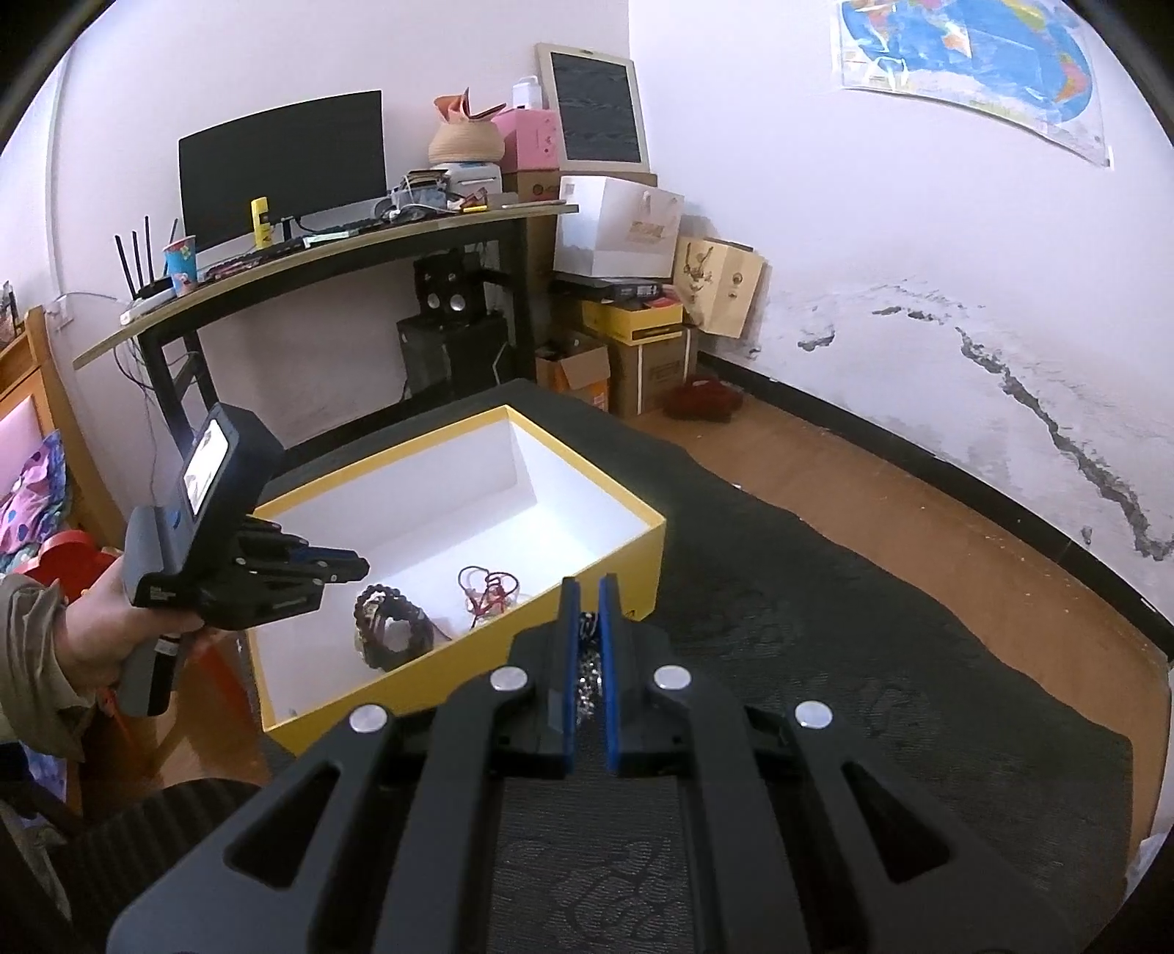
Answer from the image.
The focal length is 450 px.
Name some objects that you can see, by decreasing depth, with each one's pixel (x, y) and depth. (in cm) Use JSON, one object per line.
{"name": "brown paper bag", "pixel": [716, 282], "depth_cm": 142.4}
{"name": "white cardboard box", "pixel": [621, 228], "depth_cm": 126.9}
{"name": "black speaker", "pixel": [469, 357], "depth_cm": 119.6}
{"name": "pink box", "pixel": [530, 136], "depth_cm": 113.7}
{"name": "black speaker", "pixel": [450, 285], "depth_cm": 111.8}
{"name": "yellow bottle", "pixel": [263, 227], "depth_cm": 77.7}
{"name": "yellow and white box", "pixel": [493, 489], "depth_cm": 51.0}
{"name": "red string", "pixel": [492, 598], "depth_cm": 39.8}
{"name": "dark brown bracelet", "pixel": [377, 605], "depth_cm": 33.5}

